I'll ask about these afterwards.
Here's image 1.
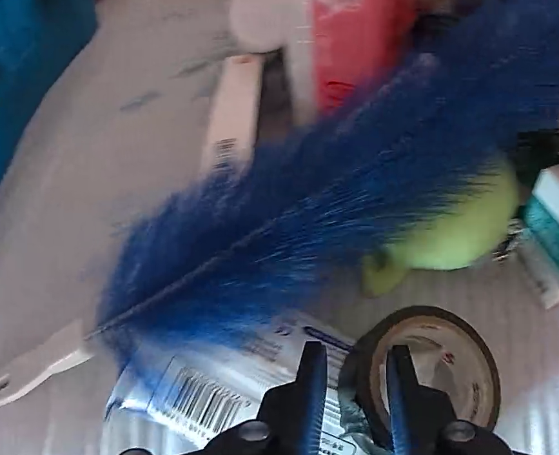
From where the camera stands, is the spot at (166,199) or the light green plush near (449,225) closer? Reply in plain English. The light green plush near (449,225) is the nearer one.
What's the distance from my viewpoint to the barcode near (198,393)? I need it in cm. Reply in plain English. About 13.2cm.
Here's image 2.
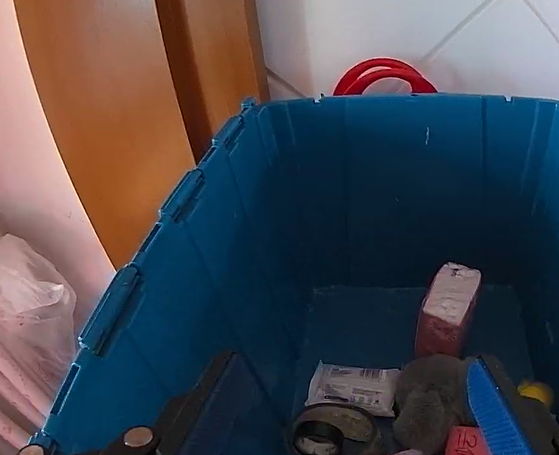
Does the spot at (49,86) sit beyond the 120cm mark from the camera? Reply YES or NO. NO
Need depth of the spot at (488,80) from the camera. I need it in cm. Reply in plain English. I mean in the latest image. Somewhere near 60.1cm.
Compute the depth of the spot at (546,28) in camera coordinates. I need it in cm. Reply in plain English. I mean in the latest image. Roughly 51.2cm.
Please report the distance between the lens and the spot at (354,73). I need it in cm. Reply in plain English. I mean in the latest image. About 61.2cm from the camera.
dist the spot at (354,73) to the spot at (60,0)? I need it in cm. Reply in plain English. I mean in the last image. 52.0cm
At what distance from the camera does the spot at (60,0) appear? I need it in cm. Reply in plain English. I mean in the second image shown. The camera is 50.6cm from the spot at (60,0).
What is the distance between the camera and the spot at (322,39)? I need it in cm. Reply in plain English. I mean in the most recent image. Approximately 62.9cm.
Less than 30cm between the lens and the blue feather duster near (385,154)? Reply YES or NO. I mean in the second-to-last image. YES
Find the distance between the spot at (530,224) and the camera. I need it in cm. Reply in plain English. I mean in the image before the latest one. The spot at (530,224) sits about 13.7cm away.
